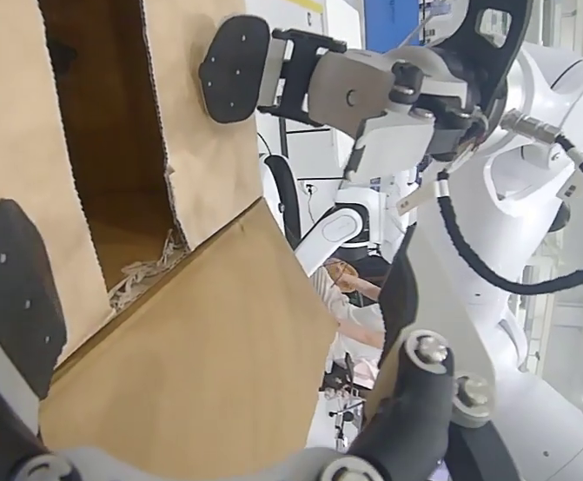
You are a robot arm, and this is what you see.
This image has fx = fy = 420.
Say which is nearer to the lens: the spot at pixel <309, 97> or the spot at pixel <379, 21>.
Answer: The spot at pixel <309, 97>.
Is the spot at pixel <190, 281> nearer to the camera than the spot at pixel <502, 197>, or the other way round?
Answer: The spot at pixel <190, 281>.
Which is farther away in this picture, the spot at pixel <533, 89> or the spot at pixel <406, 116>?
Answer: The spot at pixel <533, 89>.
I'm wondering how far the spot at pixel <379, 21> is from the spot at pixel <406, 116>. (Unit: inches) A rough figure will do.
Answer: Roughly 266 inches.
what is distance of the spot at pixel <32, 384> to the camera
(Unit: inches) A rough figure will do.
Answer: Roughly 3 inches.
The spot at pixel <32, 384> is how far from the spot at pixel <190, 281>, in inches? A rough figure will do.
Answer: Roughly 5 inches.
